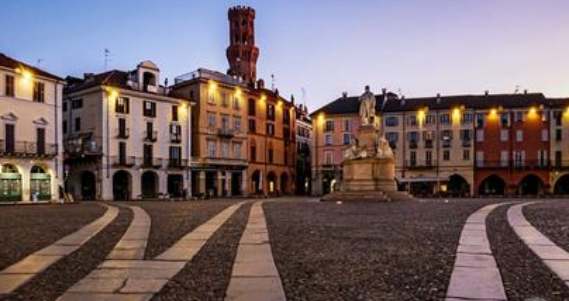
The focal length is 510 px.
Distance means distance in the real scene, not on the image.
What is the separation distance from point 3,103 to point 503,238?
1603 inches

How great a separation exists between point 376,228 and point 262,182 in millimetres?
55292

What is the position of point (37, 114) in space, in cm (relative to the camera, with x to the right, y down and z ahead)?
(-2080, -304, 4322)

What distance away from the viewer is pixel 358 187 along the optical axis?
1158 inches

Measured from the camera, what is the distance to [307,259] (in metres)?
7.94

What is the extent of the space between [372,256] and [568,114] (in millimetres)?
64873

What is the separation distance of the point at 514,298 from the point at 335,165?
64.3 metres

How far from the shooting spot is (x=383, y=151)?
29.9 metres

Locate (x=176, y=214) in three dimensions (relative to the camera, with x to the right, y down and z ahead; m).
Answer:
(-4.04, 2.40, 19.38)

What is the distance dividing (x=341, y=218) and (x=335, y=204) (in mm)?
9420

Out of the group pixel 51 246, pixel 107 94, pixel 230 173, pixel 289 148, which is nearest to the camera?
pixel 51 246

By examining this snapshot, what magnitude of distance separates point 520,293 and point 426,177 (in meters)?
61.9

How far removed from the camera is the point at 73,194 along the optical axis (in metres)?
50.8

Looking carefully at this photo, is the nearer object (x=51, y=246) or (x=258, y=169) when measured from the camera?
(x=51, y=246)

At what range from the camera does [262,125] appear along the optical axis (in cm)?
6776

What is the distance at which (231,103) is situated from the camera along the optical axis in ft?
207

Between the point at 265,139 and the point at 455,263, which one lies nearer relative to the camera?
the point at 455,263

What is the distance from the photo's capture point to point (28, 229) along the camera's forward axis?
45.8 feet

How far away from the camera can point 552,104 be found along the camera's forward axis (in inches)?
2499

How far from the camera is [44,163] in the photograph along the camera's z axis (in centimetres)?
4368

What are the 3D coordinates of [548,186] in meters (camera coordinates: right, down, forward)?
(32.64, 4.42, 63.24)

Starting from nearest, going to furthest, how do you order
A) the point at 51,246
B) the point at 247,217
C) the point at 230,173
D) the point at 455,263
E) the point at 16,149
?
the point at 455,263, the point at 51,246, the point at 247,217, the point at 16,149, the point at 230,173

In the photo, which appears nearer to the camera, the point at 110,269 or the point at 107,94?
the point at 110,269
